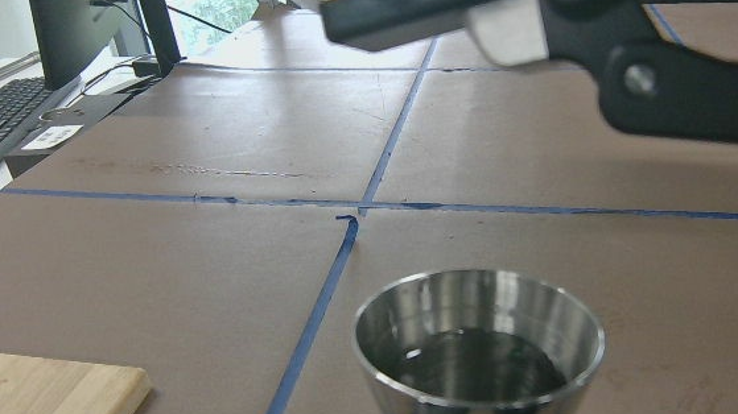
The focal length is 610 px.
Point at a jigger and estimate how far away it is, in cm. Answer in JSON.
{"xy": [479, 357], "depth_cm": 17.8}
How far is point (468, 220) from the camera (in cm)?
55.4
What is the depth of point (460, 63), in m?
0.944
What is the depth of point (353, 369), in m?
0.404
